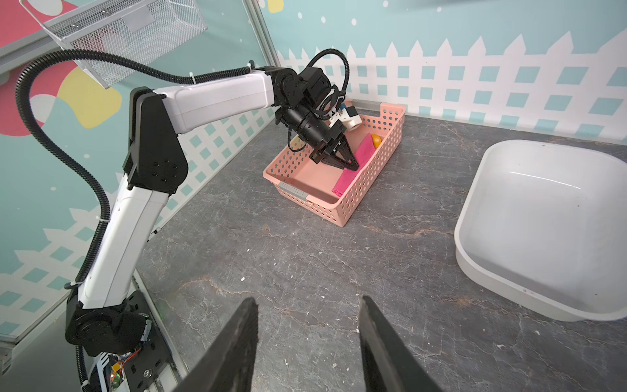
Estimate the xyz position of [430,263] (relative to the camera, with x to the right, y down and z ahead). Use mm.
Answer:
(200, 115, 356)

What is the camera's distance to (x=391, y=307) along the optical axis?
33.6 cm

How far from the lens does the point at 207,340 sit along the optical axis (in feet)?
1.28

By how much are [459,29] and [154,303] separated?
83.5 cm

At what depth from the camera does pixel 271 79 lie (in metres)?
0.40

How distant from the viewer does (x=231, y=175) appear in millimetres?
678

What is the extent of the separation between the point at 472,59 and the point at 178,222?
0.81 m

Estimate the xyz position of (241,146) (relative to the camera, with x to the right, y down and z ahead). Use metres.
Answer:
(-0.255, -0.148, 0.841)

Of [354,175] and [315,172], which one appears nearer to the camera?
[354,175]

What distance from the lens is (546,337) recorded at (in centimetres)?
26.8

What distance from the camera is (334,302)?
36.5cm

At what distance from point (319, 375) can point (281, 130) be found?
62.7 cm

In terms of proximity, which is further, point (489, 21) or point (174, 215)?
point (174, 215)

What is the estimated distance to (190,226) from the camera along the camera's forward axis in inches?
23.40

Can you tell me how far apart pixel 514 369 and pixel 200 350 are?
45.7 cm

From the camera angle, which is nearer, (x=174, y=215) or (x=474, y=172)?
(x=474, y=172)

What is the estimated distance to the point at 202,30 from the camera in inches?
20.09
